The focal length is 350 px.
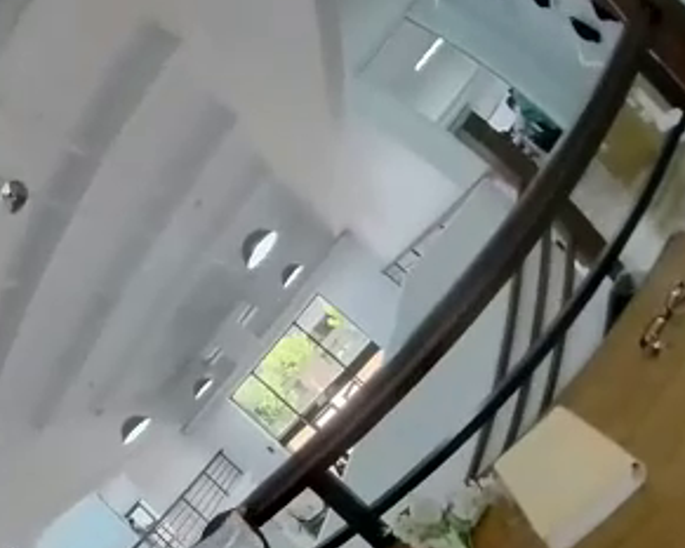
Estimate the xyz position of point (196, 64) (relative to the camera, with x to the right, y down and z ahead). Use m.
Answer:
(-1.198, -2.098, 3.239)

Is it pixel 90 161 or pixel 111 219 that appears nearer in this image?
pixel 90 161

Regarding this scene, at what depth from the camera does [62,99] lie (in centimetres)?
217.2

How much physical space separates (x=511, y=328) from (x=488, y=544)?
5.790ft

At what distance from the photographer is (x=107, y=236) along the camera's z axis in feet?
10.877

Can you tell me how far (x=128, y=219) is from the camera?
11.530 ft

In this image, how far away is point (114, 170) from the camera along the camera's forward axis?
302.3cm

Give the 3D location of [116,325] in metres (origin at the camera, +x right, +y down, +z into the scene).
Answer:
(-2.983, 0.572, 4.136)

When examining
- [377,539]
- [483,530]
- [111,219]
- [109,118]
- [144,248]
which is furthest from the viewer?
[144,248]

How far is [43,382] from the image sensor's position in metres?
3.207

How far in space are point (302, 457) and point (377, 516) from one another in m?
0.248

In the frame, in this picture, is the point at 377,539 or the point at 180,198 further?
the point at 180,198

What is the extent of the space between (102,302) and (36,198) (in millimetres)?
1825

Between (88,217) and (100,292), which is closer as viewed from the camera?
(88,217)

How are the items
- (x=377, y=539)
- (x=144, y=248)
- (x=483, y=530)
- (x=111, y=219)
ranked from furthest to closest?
1. (x=144, y=248)
2. (x=111, y=219)
3. (x=377, y=539)
4. (x=483, y=530)

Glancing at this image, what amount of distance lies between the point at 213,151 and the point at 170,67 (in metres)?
1.314

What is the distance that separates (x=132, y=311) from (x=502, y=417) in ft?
14.471

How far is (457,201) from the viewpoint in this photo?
3436 millimetres

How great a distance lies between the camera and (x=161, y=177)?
3.684 m

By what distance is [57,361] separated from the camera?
3.326 metres

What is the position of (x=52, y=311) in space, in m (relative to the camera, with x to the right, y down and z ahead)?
(-3.023, 0.226, 2.981)

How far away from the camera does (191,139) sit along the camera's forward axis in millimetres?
3868

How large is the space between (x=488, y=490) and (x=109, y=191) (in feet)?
12.242
